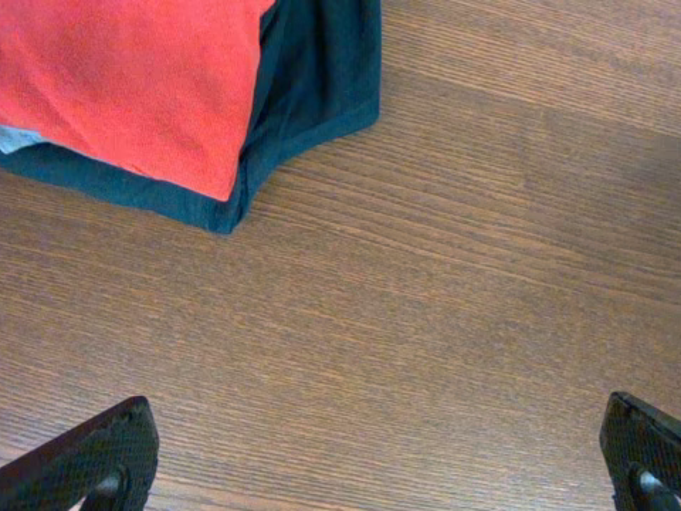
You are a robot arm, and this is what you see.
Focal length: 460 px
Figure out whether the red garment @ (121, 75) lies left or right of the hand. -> Left.
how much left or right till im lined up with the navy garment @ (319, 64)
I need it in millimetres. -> Left: 35 millimeters.
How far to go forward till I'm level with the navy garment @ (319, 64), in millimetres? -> 202 millimeters.
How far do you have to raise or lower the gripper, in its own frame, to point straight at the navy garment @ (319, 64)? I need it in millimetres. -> Up: 56 millimeters.
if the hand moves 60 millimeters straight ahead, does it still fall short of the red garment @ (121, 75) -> Yep.
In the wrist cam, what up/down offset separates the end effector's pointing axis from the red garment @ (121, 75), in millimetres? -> Up: 59 millimeters.
